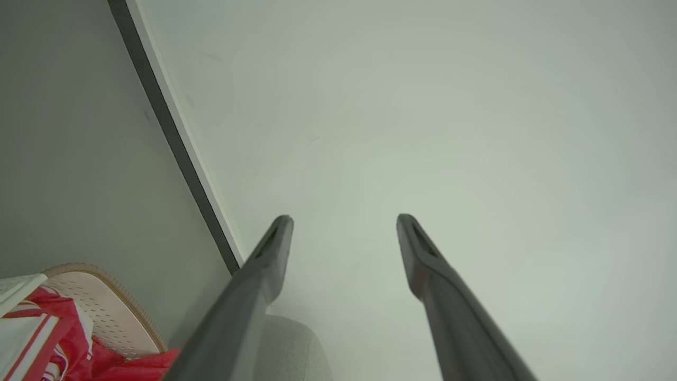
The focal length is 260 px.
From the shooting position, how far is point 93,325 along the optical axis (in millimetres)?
379

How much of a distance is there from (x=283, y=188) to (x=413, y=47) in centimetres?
45.2

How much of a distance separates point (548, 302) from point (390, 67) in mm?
933

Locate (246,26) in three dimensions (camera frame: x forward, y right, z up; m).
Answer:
(0.518, -0.193, 0.362)

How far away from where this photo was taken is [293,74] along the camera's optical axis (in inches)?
22.05

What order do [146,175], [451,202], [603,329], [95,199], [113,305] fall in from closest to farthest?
[113,305], [95,199], [146,175], [451,202], [603,329]

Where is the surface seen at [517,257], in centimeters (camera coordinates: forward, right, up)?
(77.0, 53.8, -17.1)

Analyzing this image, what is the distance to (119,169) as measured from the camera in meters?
0.519

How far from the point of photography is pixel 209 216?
759mm

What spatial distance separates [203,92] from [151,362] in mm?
549

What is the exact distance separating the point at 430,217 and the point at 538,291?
0.490m

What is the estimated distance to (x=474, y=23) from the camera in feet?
1.615

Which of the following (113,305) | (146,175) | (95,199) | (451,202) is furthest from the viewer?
(451,202)

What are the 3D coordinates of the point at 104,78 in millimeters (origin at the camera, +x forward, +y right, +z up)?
(498, -480, 253)

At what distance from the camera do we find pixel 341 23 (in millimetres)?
506

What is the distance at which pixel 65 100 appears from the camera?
0.423m

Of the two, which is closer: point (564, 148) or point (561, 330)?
point (564, 148)

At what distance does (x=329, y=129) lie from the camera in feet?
2.020

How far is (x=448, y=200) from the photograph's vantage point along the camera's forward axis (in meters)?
0.690

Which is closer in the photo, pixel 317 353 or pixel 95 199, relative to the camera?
pixel 95 199

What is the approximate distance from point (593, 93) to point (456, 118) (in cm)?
29.2

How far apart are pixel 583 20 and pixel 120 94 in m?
0.959

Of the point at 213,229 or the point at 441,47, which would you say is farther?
the point at 213,229
